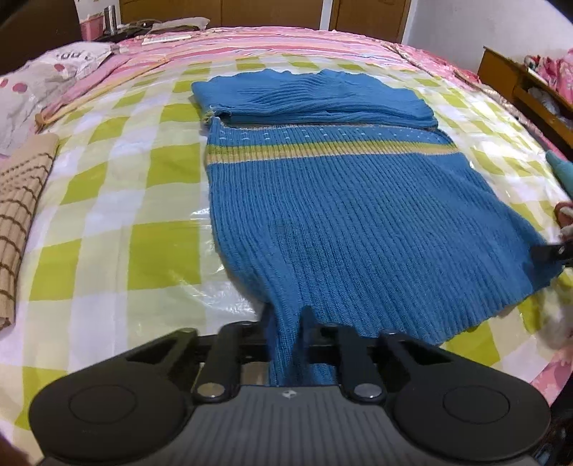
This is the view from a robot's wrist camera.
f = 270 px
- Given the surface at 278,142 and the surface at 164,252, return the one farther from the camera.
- The surface at 278,142.
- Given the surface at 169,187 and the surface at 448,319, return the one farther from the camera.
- The surface at 169,187.
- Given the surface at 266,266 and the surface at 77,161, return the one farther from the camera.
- The surface at 77,161.
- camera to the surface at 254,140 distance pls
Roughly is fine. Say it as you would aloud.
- Twenty-six centimetres.
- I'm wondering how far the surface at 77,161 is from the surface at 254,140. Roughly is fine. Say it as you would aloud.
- Twenty-three centimetres.
